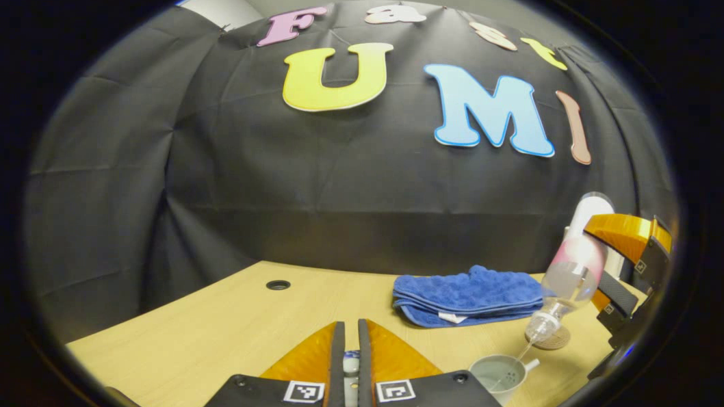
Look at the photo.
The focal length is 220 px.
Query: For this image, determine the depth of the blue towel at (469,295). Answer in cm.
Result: 34.3 cm, roughly.
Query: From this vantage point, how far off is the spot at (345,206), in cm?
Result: Depth: 52.2 cm.
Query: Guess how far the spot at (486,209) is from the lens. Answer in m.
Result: About 0.482 m.
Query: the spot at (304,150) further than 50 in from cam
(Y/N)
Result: N
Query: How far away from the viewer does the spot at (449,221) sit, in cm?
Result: 49.7 cm from the camera.
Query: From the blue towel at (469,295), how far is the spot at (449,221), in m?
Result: It comes to 0.211 m.
